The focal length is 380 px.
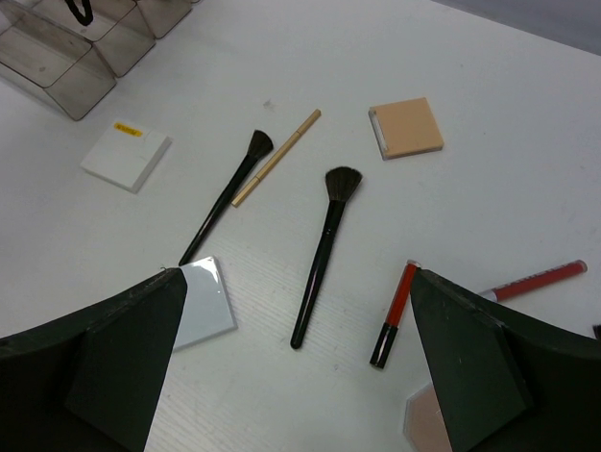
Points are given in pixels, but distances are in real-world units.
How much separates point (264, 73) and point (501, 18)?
1.089 ft

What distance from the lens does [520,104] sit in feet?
1.42

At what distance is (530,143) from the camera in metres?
0.41

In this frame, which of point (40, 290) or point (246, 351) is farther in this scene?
point (40, 290)

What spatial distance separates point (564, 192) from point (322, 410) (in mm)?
324

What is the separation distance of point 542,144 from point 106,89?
20.53 inches

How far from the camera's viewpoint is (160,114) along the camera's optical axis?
0.46 meters

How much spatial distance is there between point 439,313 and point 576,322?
0.30 meters

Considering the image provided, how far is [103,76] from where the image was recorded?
460 mm

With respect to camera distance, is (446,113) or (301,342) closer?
(301,342)

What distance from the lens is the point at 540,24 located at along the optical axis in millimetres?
494

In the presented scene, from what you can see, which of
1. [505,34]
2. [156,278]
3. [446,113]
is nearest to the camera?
[156,278]

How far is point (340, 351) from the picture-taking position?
1.116 ft

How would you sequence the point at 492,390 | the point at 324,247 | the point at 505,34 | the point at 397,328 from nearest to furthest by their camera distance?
1. the point at 492,390
2. the point at 397,328
3. the point at 324,247
4. the point at 505,34

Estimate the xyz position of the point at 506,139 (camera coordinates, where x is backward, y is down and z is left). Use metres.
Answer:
(-0.416, -0.095, -0.227)

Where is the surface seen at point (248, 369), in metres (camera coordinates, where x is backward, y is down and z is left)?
(-0.338, 0.129, 0.047)

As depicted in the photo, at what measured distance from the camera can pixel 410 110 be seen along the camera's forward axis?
1.402 feet

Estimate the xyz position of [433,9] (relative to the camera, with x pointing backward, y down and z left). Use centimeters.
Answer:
(-50.1, -29.0, -17.8)

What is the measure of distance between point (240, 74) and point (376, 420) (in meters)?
0.41

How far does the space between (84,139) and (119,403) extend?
441 millimetres

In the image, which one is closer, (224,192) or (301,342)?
(301,342)

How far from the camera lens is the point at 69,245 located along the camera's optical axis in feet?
1.30

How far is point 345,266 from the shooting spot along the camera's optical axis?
14.58 inches
